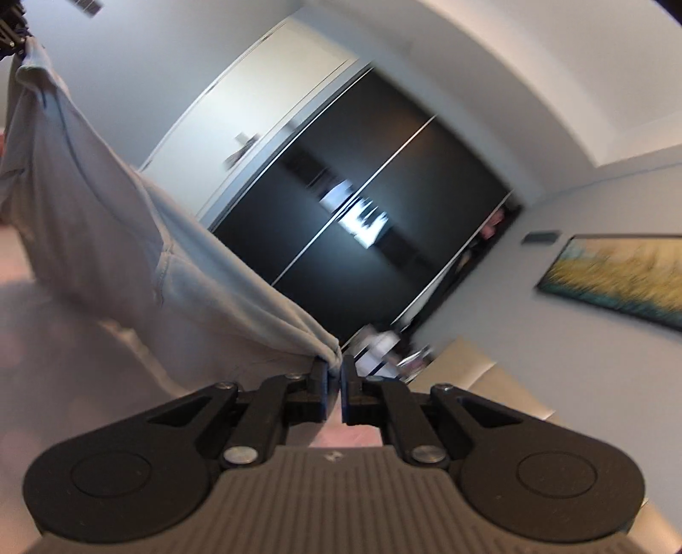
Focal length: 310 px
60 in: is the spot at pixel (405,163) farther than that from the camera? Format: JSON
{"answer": true}
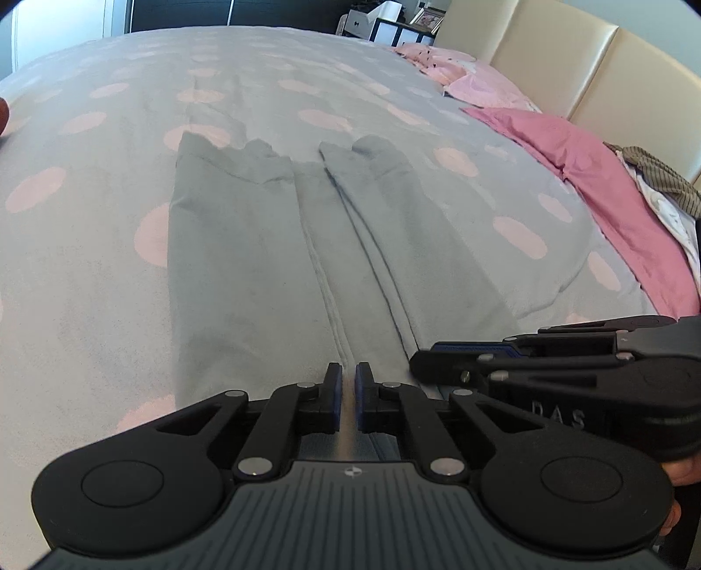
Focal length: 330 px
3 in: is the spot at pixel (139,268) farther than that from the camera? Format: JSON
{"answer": true}
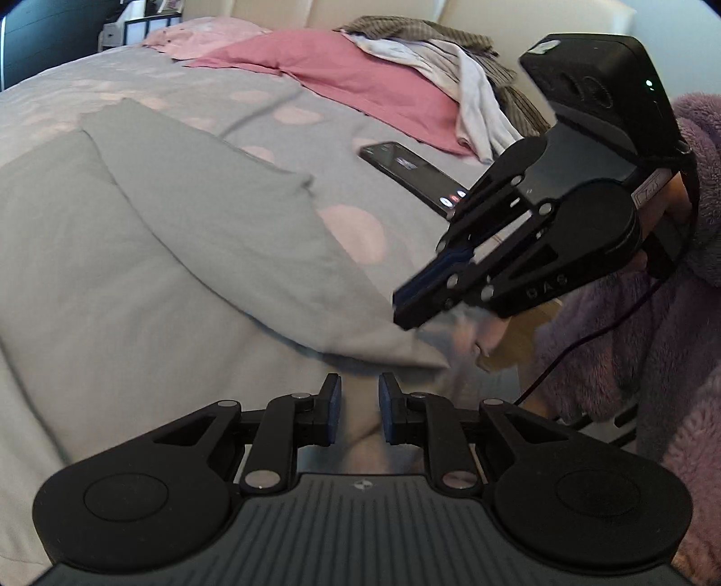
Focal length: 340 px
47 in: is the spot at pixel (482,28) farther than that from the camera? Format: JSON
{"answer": false}
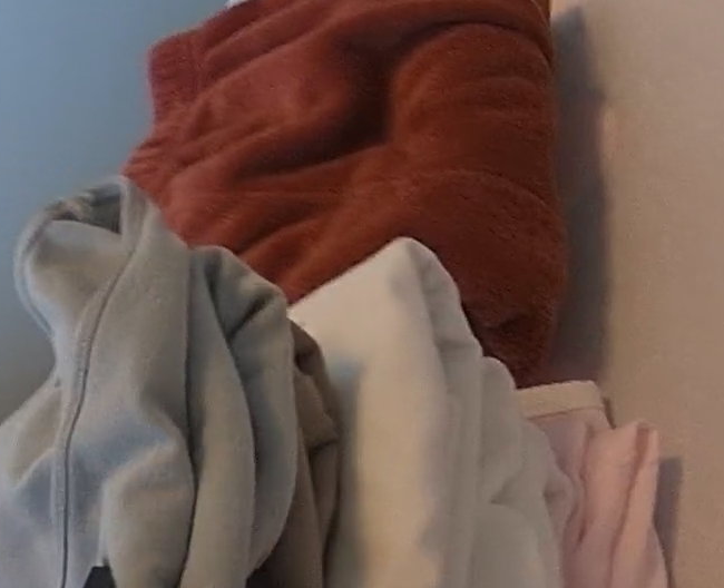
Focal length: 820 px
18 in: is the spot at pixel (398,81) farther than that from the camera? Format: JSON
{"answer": false}
